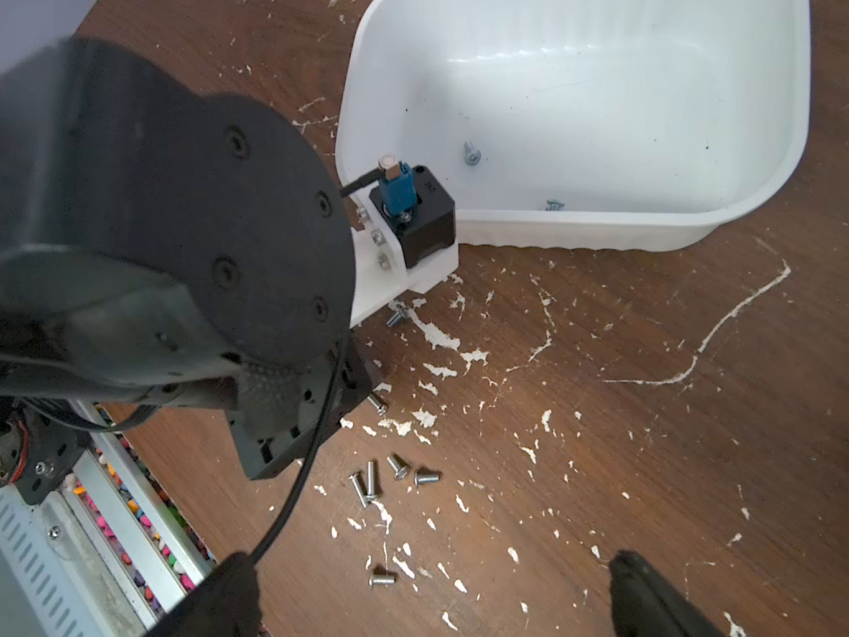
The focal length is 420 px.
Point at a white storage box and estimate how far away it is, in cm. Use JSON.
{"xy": [622, 94], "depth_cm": 28.1}
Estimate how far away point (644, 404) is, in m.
0.25
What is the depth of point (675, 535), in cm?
23.4
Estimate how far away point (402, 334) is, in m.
0.30
